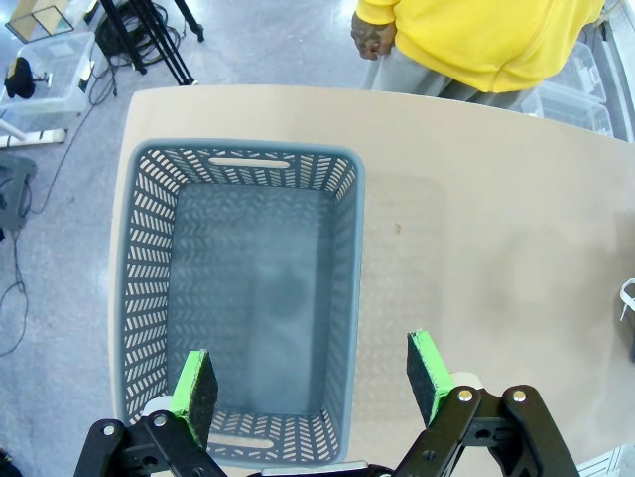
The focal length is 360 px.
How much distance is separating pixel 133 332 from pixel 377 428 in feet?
1.045

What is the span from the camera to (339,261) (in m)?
0.391

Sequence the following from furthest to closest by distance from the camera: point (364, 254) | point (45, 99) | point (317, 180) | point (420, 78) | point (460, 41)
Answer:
point (45, 99) > point (420, 78) > point (460, 41) > point (364, 254) > point (317, 180)

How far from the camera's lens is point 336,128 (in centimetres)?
45.0

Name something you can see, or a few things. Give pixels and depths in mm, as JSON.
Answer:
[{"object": "grey latticed basket", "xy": [149, 228], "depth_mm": 356}]

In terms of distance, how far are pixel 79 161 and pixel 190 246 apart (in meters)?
1.299

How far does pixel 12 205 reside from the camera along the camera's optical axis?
1.186 metres

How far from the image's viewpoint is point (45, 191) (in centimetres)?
128.8

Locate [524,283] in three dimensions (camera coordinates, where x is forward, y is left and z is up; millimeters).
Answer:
(445, -292, -59)

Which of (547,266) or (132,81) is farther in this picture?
(132,81)

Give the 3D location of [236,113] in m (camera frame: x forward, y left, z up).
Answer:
(0.446, 0.106, 0.169)

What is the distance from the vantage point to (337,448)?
299 mm

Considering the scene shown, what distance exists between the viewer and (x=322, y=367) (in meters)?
0.420

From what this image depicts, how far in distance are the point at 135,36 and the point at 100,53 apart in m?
0.201

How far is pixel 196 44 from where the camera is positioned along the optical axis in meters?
1.365

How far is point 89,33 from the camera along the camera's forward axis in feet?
3.940

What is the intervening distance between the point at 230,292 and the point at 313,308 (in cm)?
10.1

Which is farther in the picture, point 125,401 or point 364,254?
point 364,254
